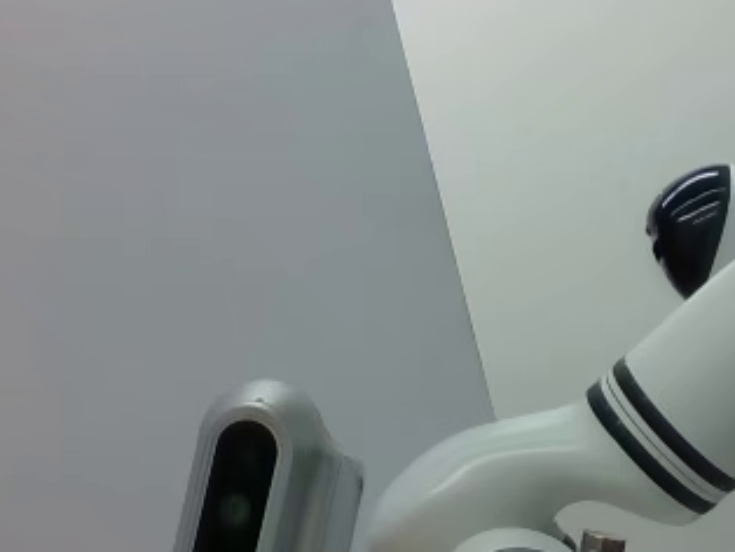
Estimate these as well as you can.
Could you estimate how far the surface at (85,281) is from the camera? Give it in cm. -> 85.2 cm.
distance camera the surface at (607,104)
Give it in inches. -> 96.1 in.
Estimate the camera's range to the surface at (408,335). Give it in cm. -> 82.3 cm.
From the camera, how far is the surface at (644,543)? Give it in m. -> 2.487 m.
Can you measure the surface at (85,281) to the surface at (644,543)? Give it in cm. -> 182.0 cm.
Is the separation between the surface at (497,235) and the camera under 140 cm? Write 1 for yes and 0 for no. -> 0
